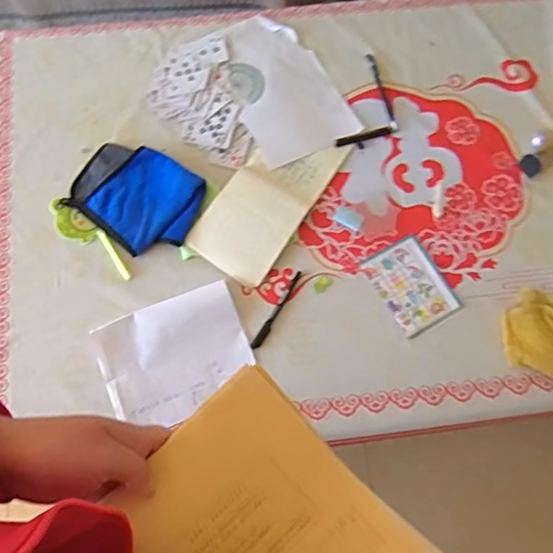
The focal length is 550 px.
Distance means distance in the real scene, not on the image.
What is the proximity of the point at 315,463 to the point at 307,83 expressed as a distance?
0.702 meters

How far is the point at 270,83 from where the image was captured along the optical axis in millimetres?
934

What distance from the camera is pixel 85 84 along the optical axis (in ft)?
3.040

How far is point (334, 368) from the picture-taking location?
0.793 m

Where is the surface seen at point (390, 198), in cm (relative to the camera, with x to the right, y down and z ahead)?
(18.1, -12.3, 87.8)

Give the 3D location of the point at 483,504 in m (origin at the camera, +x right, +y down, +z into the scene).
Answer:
(0.474, 0.523, 1.266)

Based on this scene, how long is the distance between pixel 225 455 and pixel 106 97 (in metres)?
0.711

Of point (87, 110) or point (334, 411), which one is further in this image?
point (87, 110)

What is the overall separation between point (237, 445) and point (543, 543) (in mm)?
1090

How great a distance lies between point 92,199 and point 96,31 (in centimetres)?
33.4

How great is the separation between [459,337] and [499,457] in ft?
2.082

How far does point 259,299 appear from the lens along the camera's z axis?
823 mm

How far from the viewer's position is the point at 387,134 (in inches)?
35.92

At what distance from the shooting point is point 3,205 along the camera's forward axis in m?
0.856

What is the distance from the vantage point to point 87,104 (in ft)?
2.995

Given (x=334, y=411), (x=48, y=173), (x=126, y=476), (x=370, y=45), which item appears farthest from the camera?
(x=370, y=45)

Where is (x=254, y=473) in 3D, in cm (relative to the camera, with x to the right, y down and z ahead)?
(-1.7, 14.5, 40.9)

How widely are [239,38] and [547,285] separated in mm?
647

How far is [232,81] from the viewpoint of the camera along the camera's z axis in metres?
0.935

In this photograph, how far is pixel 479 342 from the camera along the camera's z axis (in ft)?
2.640

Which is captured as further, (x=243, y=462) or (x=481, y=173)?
(x=481, y=173)

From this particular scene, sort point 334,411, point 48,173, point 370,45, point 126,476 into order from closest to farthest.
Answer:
point 126,476, point 334,411, point 48,173, point 370,45
